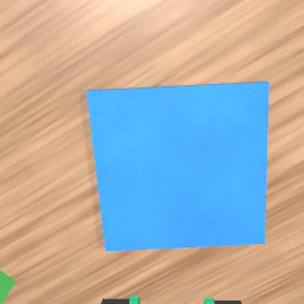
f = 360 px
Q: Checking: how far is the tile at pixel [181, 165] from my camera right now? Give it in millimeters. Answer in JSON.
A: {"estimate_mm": 191}
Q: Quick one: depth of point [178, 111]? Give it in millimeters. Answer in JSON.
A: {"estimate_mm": 183}
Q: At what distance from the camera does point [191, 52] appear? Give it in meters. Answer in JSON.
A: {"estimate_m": 0.177}
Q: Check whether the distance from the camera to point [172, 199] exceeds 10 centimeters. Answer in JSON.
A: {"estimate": true}
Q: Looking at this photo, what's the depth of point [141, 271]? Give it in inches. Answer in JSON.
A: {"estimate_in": 8.4}
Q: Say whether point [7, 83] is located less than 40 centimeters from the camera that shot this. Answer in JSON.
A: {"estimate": true}
